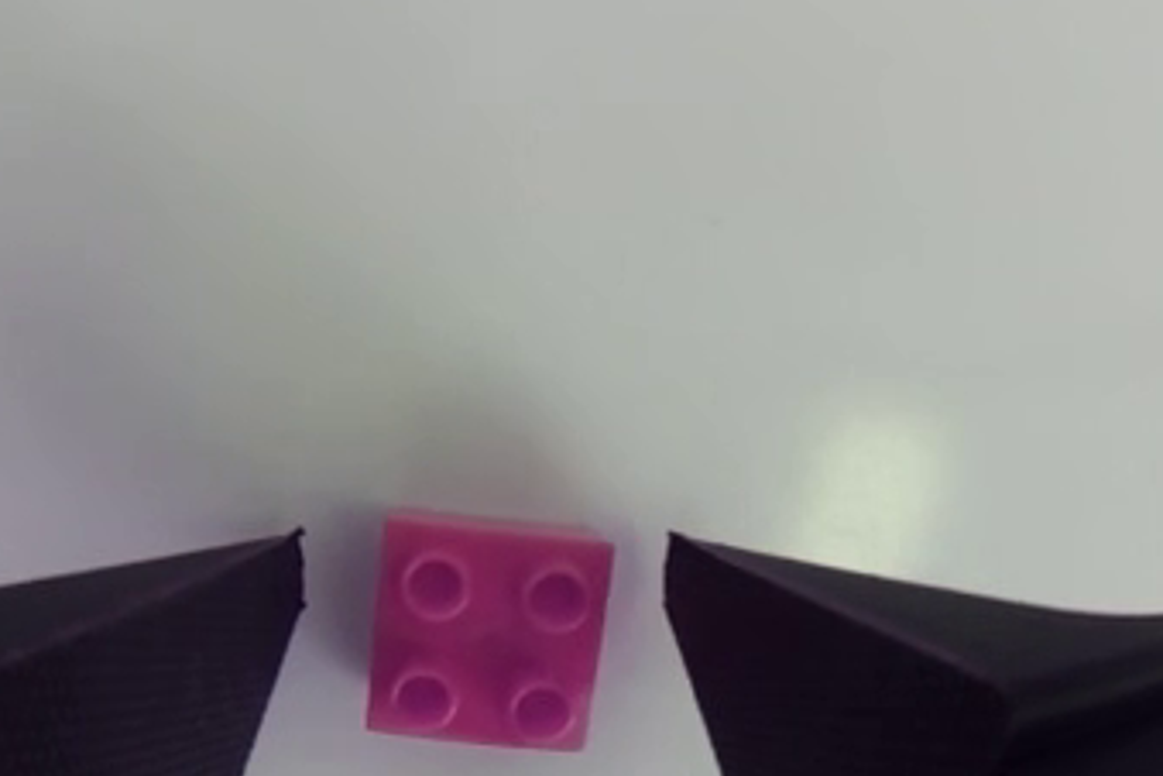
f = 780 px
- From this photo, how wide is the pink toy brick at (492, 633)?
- Maybe 0.030 m.
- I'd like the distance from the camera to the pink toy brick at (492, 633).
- Roughly 0.100 m from the viewpoint.
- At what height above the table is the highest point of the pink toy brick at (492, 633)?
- Its top is 0.023 m up.
